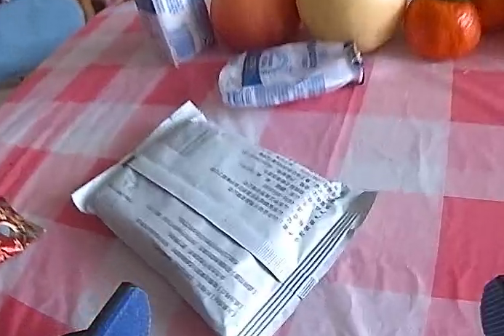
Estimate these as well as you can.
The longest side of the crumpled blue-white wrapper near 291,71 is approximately 0.092m.
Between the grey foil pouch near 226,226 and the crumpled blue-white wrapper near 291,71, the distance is 0.120m.
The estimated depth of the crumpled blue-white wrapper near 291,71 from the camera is 0.275m.
